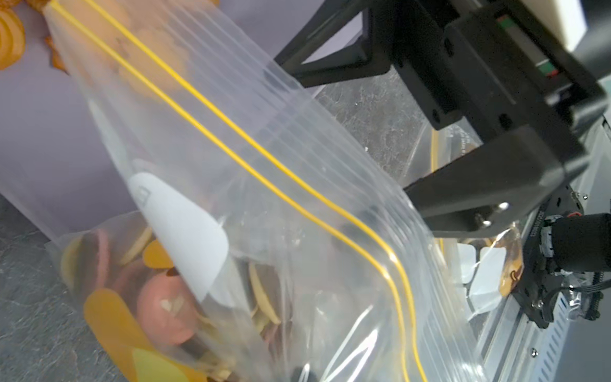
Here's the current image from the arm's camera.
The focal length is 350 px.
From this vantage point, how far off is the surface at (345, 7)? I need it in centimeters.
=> 16.0 centimeters.
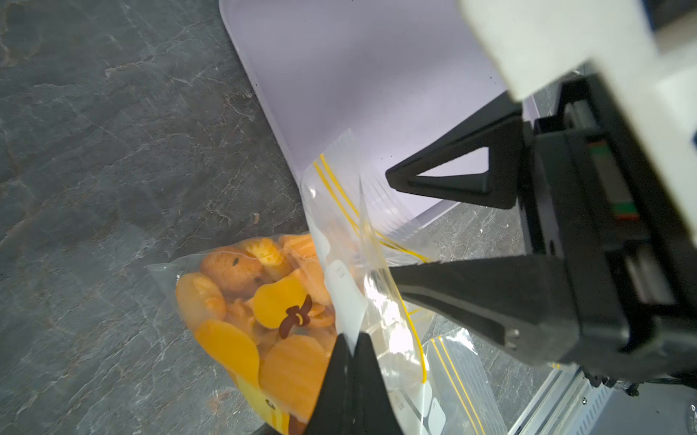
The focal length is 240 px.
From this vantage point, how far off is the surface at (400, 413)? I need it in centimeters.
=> 11.0 centimeters.
